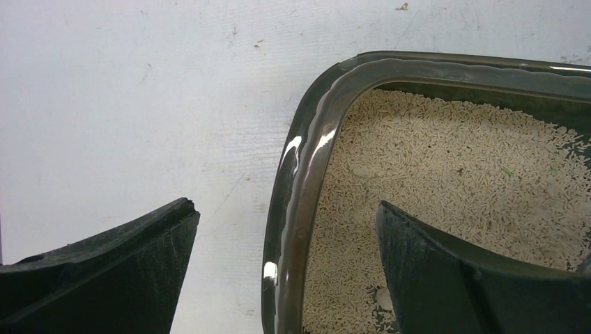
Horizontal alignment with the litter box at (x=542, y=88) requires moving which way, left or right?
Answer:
Right
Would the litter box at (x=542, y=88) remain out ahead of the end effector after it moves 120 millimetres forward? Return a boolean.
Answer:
False
